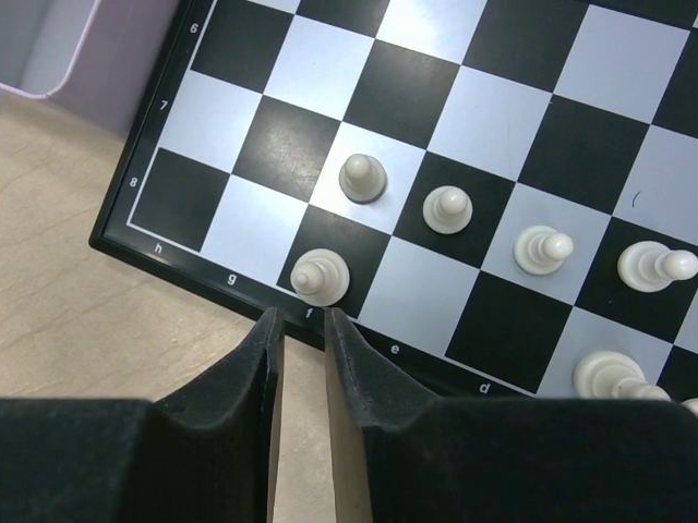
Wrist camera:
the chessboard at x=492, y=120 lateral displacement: right 2.5 in
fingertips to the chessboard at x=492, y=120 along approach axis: 2.2 in
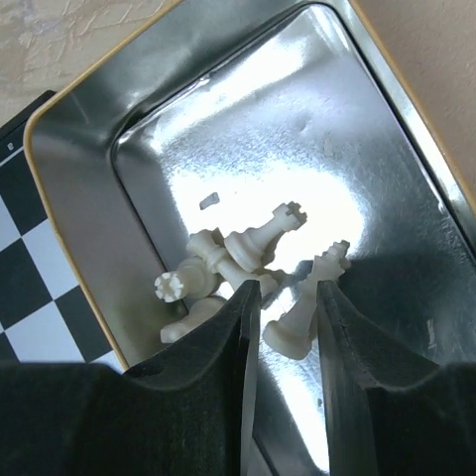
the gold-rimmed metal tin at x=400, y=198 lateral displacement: right 1.6 in
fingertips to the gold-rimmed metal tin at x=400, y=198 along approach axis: 1.3 in
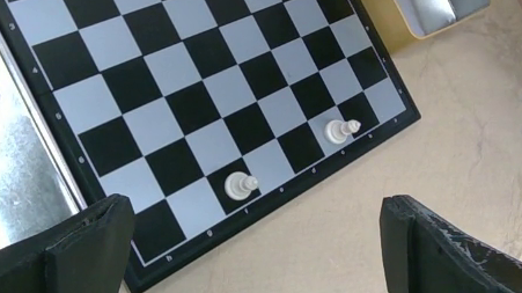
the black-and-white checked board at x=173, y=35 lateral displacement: left 3.0 in
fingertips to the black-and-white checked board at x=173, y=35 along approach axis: 8.2 in
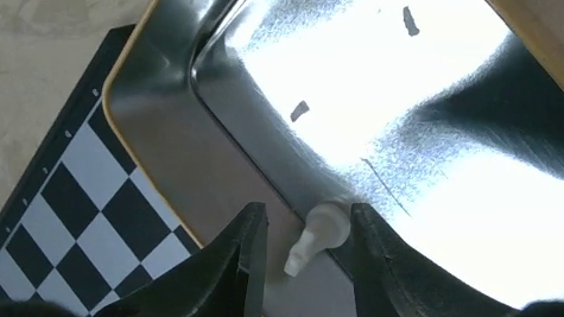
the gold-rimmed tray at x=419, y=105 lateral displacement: right 1.5 in
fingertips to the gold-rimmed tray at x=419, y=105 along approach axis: 1.6 in
